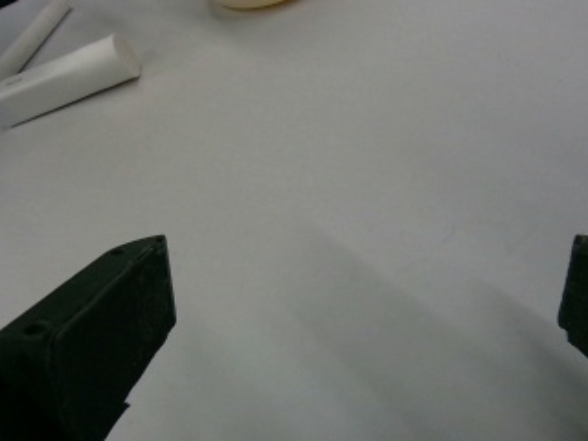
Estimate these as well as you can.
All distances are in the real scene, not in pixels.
**Now find how far the spot at (304, 370) is from the spot at (26, 48).**
12 in

**What's the range from the camera to the spot at (280, 50)?**
9 in

**What is the range offset of the spot at (26, 48) behind the spot at (304, 370)?**
7 in

**Camera distance of the spot at (226, 296)?**
6 in

